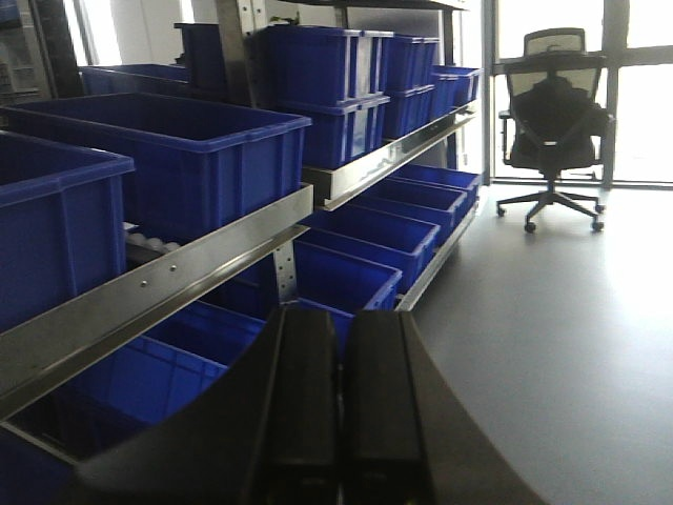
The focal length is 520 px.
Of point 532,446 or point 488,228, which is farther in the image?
point 488,228

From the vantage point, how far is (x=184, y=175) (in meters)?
0.796

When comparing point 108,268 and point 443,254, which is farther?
point 443,254

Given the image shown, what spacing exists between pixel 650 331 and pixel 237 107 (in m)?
1.623

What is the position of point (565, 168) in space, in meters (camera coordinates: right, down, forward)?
(1.259, -0.320, 2.745)

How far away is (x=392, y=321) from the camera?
0.367 feet

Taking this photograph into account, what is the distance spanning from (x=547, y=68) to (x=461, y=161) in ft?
2.058

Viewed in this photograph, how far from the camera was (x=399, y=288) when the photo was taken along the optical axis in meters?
1.725

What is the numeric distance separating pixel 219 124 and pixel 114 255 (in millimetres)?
500

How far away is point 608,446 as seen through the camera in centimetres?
132.4

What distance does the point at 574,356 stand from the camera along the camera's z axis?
1.714 m

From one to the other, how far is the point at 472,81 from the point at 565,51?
57.9cm

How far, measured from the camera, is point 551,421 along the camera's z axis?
4.698 feet

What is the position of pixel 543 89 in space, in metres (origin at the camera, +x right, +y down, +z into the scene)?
(1.119, -0.718, 2.686)

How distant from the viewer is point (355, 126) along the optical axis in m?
1.283

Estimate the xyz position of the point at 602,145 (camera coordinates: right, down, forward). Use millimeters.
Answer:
(1454, -442, 2751)

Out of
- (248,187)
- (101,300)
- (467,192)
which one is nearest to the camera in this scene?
(101,300)

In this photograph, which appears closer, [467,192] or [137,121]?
[137,121]

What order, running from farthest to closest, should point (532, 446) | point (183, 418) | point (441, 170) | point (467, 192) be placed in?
point (441, 170), point (467, 192), point (532, 446), point (183, 418)

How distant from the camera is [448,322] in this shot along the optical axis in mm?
1993

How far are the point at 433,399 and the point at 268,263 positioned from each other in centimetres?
116.1

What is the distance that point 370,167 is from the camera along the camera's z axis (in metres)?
1.410

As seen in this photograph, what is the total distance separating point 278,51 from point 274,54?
0.41 inches
